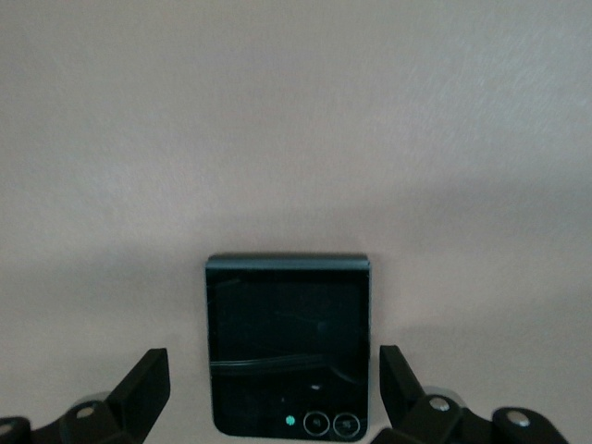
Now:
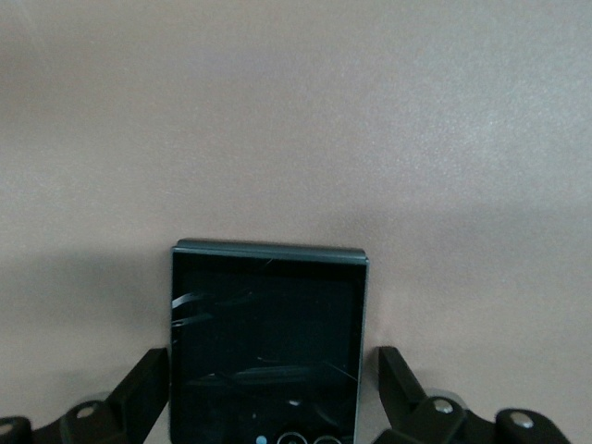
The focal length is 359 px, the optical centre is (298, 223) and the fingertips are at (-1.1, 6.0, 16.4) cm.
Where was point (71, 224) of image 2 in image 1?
[108, 232]
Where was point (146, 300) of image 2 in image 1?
[179, 293]
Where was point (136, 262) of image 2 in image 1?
[168, 262]
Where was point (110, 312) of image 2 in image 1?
[145, 302]
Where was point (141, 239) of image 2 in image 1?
[173, 244]
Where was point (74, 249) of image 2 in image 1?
[109, 251]
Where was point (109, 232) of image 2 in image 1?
[144, 239]
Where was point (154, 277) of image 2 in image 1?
[186, 275]
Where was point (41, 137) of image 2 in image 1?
[79, 162]
